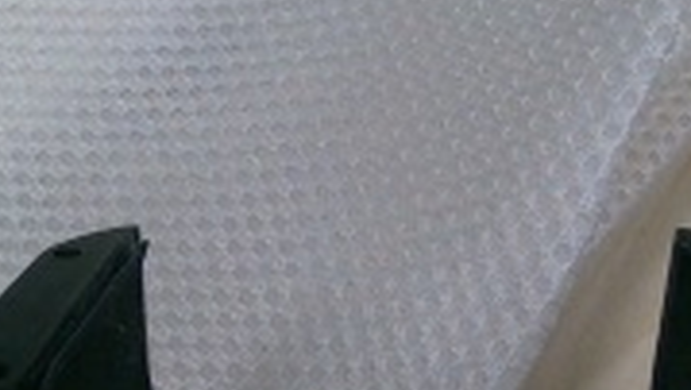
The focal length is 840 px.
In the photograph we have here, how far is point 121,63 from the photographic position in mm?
167

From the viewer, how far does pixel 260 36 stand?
0.552ft

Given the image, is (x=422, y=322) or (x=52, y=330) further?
(x=422, y=322)

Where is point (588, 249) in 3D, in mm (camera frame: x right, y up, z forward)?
(45, -10, 154)

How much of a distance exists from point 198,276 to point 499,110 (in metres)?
0.061

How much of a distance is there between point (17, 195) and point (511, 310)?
93 mm

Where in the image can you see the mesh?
(303, 113)

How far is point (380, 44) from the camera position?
16.5cm

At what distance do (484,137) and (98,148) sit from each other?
0.237 feet

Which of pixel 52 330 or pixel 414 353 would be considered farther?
pixel 414 353

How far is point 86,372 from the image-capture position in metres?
0.081

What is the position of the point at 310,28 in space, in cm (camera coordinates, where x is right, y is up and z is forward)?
(-0.7, 3.2, 16.8)

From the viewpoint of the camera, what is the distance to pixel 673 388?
0.096 m

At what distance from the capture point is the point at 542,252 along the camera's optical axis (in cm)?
14.2

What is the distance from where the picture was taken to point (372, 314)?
13.9cm

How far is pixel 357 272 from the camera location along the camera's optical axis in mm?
143

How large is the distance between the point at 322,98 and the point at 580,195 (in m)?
0.052

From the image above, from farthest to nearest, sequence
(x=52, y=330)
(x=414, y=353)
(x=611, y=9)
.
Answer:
(x=611, y=9)
(x=414, y=353)
(x=52, y=330)
